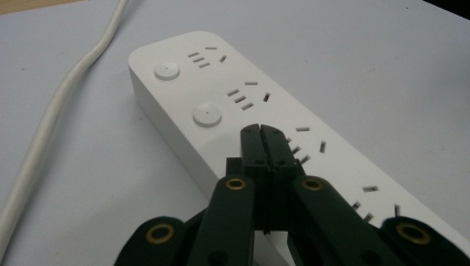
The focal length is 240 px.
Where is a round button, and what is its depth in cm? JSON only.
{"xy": [165, 70], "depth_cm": 13.9}
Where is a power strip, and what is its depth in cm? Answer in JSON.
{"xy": [206, 94], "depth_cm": 13.3}
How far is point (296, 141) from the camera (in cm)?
12.1
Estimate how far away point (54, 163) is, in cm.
13.2
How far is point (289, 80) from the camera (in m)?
0.197
